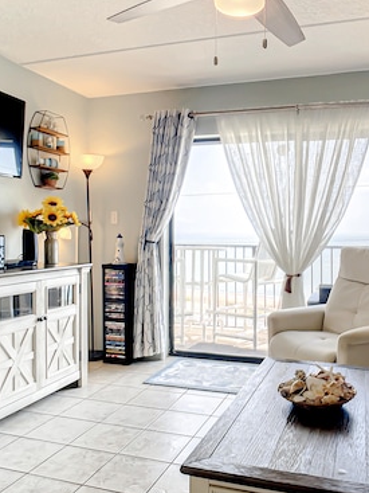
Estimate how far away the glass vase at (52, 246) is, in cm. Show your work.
Endpoints: (51, 230), (51, 267)
Actual span ~ 26.5 cm
Span in pixels = 267 - 230 = 37 px
Focal length ~ 460 px
Depth = focal length * actual span / span in pixels = 460 * 26.5 / 37 = 329.5 cm
